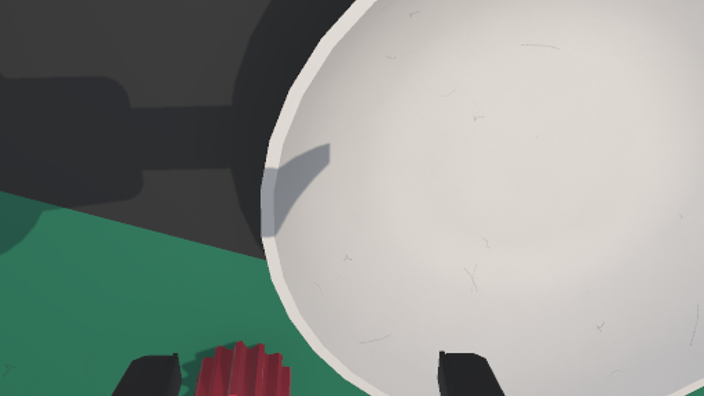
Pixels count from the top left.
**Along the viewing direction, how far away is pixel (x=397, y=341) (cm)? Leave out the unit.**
19.5

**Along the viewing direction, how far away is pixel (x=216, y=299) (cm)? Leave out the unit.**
21.5

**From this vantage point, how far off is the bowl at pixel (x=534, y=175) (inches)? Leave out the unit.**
7.6

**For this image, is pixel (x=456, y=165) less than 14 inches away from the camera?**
Yes

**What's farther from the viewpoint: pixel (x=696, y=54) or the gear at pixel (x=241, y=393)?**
gear at pixel (x=241, y=393)

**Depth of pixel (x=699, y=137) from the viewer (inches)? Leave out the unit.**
7.3

